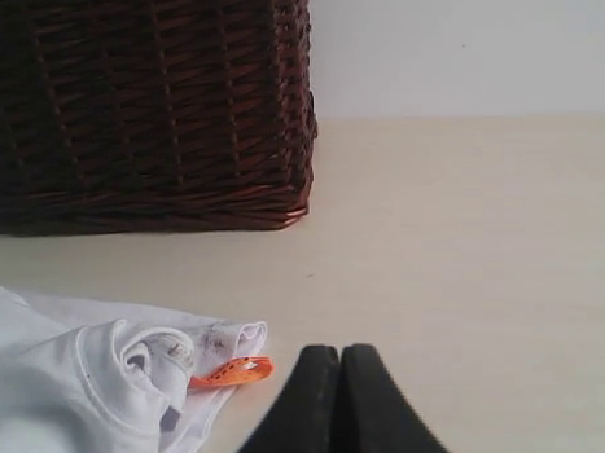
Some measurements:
Prompt: So how far away from us is point (437, 275) in this picture?
Response: About 0.458 m

Prompt: Let me know the depth of point (122, 209).
Response: About 0.530 m

Prompt: I'd like the distance from the camera to point (4, 139).
Response: About 0.502 m

Prompt: How far does point (45, 210) lie from the point of view of this shot?
Response: About 0.536 m

Prompt: In the actual world, point (70, 34) is how far from point (437, 275)?
Response: About 0.307 m

Prompt: Quick check: how far is point (122, 209) from point (4, 139)?
Response: About 0.100 m

Prompt: How do point (456, 102) and point (70, 34) compare, which is closer to the camera?
Response: Point (70, 34)

